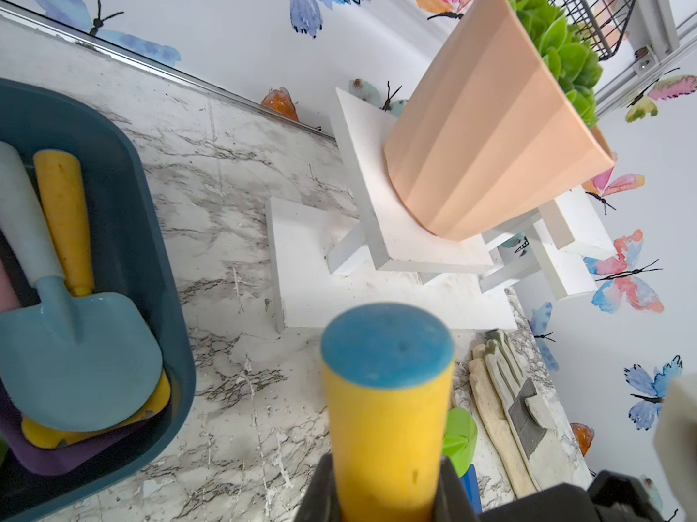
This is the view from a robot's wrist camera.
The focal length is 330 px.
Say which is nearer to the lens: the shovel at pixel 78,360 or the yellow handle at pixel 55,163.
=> the shovel
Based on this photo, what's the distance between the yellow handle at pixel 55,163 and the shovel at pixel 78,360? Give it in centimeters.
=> ~13.9 cm
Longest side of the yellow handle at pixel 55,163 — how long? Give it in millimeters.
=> ~104 mm
